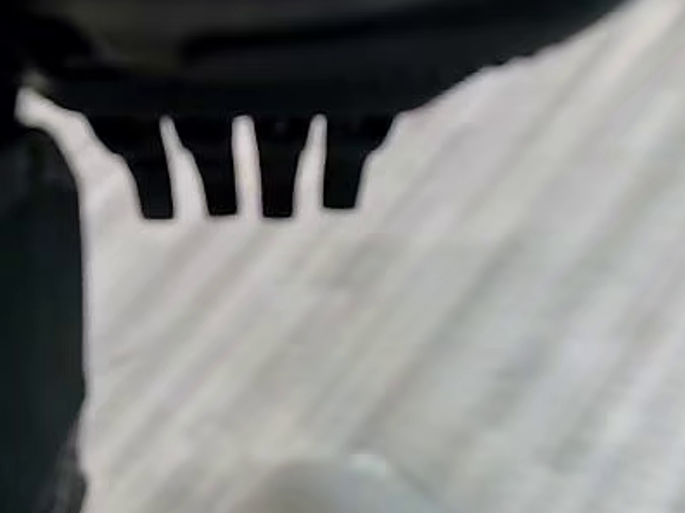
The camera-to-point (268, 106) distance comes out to 72 mm.
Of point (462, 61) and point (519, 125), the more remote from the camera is point (519, 125).
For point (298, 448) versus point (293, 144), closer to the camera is point (293, 144).
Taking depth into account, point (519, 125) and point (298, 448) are 525 mm apart.
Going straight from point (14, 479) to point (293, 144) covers 78 mm.
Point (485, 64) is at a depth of 68 mm.
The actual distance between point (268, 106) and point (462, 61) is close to 26 mm.
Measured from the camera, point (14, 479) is 81 mm away.
